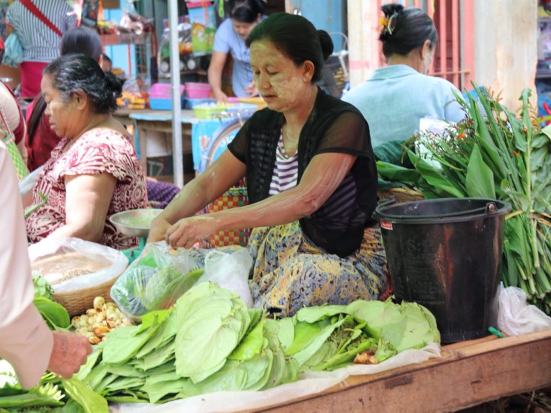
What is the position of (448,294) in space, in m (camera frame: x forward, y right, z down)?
(2.60, 0.62, 0.31)

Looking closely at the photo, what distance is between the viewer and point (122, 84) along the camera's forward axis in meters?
3.87

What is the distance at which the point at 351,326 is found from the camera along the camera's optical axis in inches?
97.1

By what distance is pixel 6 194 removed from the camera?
1.46 meters

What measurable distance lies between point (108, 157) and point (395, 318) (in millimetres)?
1643

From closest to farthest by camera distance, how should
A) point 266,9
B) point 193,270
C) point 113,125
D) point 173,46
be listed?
point 193,270, point 113,125, point 173,46, point 266,9

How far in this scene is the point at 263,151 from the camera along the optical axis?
3.10 meters

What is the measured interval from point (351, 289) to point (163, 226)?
0.83 m

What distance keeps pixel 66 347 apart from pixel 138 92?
6.43 metres

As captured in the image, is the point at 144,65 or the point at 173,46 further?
the point at 144,65

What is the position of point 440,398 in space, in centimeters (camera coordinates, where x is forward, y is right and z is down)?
(242, 55, 64)

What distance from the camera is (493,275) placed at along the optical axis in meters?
2.63

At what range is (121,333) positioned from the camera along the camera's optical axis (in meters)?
2.38

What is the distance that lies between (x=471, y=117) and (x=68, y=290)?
6.02 feet

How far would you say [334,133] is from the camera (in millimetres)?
2796

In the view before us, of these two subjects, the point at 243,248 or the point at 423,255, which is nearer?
the point at 423,255

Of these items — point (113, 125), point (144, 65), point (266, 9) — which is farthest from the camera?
point (144, 65)

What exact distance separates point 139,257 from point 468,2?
4.34 m

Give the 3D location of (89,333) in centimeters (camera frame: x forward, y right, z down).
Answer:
(270, -69, 47)

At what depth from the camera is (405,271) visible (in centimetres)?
264

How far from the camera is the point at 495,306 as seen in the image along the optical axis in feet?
8.81

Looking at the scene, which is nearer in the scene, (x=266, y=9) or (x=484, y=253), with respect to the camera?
(x=484, y=253)

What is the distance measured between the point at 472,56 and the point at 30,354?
5369mm
